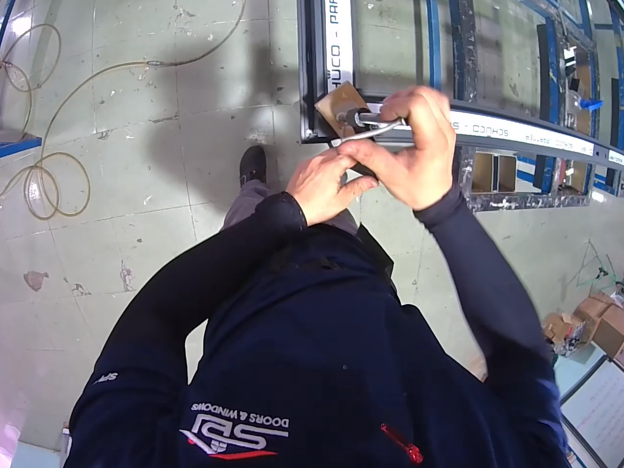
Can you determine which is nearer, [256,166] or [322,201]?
[322,201]

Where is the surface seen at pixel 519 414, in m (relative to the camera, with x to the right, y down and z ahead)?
(0.191, 0.163, 0.187)

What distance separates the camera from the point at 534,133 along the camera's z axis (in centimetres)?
52.9

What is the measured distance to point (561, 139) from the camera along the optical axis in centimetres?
57.3

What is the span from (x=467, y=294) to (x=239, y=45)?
125.4 cm

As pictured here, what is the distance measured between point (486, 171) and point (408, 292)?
1260mm

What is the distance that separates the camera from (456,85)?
53.5cm

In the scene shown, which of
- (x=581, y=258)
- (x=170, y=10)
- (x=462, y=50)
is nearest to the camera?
(x=462, y=50)

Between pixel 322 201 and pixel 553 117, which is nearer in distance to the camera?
pixel 322 201

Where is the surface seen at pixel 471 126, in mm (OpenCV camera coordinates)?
(299, -202, 479)

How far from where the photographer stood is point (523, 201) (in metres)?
0.67

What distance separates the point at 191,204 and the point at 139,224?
278 millimetres

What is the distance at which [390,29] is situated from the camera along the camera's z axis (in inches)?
45.74

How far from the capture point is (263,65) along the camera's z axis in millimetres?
1115

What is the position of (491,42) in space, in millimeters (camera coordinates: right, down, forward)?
(1090, -1163, 1287)

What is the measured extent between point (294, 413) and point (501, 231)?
218.0cm

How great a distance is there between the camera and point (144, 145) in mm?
1091

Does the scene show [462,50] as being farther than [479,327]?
Yes

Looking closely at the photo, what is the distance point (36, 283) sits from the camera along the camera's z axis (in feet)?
3.67

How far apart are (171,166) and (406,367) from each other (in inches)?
48.57

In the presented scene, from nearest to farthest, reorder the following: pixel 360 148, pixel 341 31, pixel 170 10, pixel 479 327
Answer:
pixel 360 148 < pixel 479 327 < pixel 341 31 < pixel 170 10

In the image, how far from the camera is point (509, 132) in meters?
0.51

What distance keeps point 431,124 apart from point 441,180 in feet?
0.19
